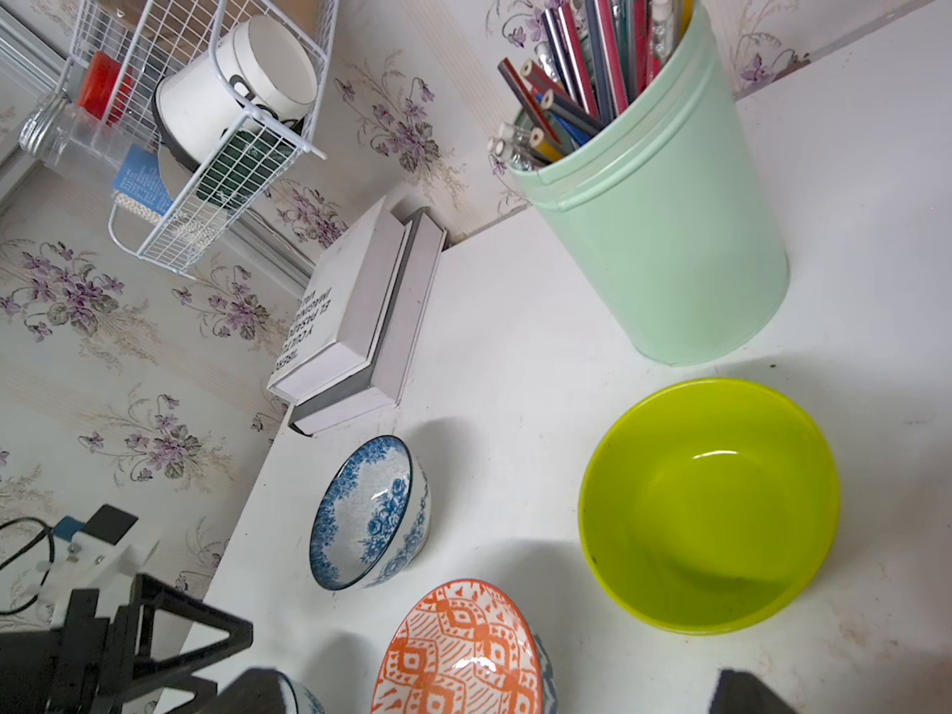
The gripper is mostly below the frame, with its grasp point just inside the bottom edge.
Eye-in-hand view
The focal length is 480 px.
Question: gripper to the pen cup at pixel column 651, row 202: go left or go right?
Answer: right

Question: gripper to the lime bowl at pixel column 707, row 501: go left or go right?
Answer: right

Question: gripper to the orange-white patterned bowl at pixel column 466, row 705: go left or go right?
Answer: left

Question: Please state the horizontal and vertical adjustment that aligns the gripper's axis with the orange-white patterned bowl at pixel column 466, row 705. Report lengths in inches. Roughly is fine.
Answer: left: 1 inch; down: 7 inches

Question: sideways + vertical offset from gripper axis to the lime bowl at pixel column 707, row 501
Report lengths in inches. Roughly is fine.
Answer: right: 4 inches, down: 2 inches

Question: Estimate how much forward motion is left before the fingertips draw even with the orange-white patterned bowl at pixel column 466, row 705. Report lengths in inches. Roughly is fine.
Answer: 5 inches

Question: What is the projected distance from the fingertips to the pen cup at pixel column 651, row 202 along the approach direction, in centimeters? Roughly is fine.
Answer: 18 centimeters

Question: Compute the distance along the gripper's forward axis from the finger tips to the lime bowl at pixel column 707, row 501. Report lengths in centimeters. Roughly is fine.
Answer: 14 centimeters

